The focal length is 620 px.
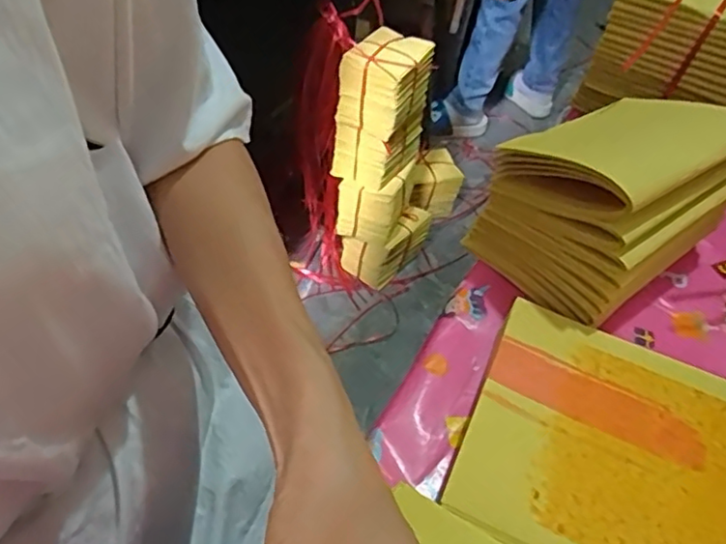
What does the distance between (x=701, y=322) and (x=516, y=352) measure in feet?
0.54

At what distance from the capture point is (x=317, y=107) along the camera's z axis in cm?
122.5

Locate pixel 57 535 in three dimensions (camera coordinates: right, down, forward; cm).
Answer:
(-17.4, 15.0, 34.3)

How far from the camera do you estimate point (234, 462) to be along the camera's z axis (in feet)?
1.61

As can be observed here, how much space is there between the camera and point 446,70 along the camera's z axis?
167.4 centimetres

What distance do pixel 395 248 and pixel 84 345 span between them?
1.12 m

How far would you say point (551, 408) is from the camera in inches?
15.02

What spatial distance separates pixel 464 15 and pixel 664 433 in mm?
1398

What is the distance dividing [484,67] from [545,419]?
54.18 inches

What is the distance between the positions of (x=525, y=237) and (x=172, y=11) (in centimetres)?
27.6

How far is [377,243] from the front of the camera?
1311mm

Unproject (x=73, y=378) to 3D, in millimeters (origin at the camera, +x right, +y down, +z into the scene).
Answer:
(-128, 47, 269)

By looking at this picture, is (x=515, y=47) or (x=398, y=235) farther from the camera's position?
(x=515, y=47)

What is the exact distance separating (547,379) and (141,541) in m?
0.28

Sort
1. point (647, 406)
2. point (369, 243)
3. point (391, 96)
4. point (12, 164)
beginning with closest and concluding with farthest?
1. point (12, 164)
2. point (647, 406)
3. point (391, 96)
4. point (369, 243)

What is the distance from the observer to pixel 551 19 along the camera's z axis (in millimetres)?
1741

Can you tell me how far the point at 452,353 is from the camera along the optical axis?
1.411ft

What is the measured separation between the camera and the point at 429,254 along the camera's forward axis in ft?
4.78

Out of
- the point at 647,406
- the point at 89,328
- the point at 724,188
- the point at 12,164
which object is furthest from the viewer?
the point at 724,188

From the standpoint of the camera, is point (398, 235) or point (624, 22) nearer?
point (624, 22)

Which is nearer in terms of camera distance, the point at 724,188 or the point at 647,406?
the point at 647,406

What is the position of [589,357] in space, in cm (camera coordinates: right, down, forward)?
(14.8, 5.6, 40.8)

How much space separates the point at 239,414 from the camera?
0.52 meters
